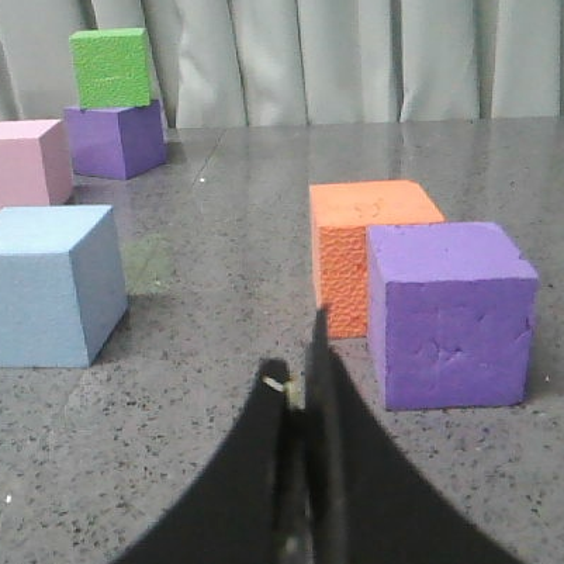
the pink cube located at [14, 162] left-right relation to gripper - Left
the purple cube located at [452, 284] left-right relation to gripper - Right
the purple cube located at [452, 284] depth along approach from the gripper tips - 14.2 centimetres
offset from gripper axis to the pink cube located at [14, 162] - Left by 20.5 centimetres, down by 6.7 centimetres
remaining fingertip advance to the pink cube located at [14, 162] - 38.7 centimetres
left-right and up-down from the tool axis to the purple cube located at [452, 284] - Right by 5.8 centimetres, down by 4.5 centimetres
